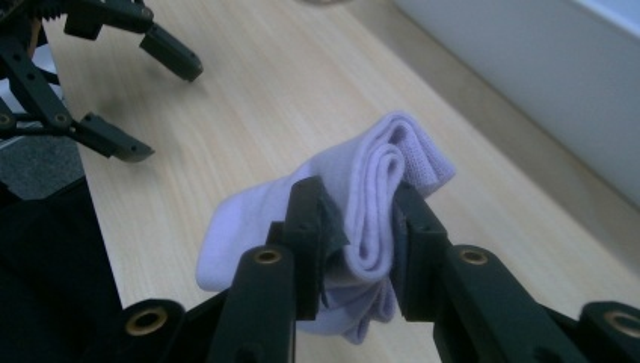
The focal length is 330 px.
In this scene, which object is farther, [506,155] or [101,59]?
[101,59]

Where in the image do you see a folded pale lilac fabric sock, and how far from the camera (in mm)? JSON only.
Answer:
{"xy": [363, 197], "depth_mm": 85}

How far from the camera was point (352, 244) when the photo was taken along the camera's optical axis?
3.06 inches

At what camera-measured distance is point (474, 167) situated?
19.3 cm

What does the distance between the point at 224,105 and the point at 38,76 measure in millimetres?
101

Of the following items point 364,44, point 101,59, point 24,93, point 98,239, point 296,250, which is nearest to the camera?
point 296,250

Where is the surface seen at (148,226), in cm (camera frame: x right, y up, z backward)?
(-10.4, -2.7, -19.9)

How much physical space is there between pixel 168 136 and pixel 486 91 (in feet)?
0.710

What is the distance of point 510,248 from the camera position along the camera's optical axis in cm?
17.1

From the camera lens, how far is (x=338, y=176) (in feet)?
0.296

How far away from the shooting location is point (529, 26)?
0.162 meters

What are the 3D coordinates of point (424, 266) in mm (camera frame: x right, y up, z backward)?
(23, -19, -72)

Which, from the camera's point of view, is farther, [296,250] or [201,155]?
[201,155]

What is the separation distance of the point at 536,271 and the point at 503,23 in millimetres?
131

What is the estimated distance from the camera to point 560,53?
0.512 ft

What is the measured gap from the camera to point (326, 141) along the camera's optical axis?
211 millimetres

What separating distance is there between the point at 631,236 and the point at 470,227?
0.079 m

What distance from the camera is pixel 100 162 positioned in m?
0.223
